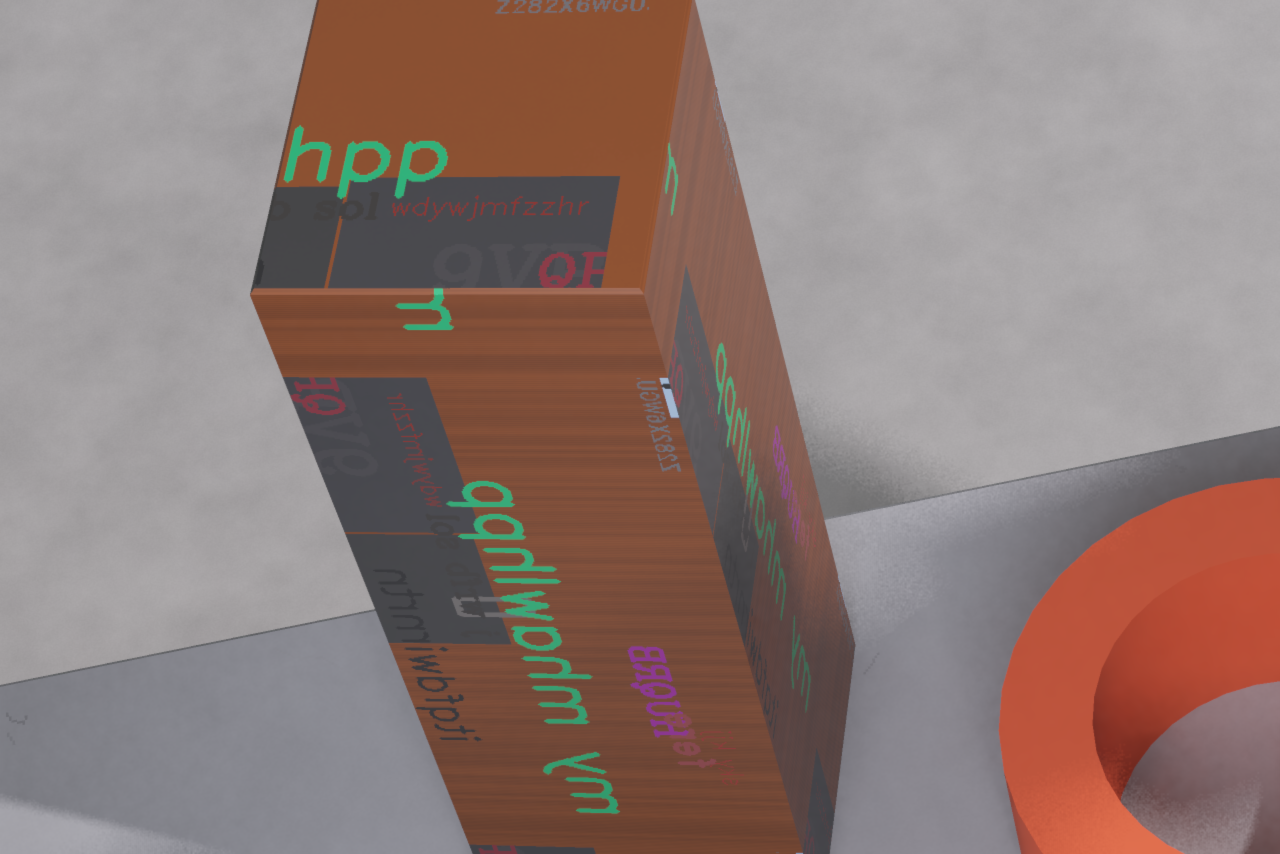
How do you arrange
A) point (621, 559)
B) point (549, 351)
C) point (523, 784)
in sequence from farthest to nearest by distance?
point (523, 784), point (621, 559), point (549, 351)

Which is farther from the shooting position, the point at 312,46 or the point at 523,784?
the point at 523,784

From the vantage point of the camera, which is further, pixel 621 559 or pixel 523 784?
pixel 523 784

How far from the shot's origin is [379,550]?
2.779ft

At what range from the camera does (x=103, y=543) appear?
6.648 ft

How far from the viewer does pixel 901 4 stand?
83.98 inches

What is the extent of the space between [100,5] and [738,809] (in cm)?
137.8

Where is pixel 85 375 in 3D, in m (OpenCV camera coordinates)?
(-0.258, -0.024, 2.086)

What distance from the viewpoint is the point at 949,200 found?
2.058 metres

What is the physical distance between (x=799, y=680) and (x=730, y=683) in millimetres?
48

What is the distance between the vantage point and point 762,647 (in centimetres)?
87.6

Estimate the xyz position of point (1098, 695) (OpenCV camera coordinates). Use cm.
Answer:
(9.3, 5.4, 90.9)

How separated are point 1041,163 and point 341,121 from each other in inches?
50.40

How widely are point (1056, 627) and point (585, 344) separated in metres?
0.172

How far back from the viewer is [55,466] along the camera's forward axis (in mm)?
2057

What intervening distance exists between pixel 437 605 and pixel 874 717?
0.143m

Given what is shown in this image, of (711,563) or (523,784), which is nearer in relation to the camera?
(711,563)

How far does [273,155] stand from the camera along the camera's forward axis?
2146 mm

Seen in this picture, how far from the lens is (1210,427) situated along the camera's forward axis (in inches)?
77.06

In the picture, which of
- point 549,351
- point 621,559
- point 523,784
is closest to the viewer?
point 549,351

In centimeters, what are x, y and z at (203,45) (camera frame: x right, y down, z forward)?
(-21.4, -18.7, 219.7)

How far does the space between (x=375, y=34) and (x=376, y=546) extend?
0.324 feet

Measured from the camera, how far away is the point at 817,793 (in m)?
0.935
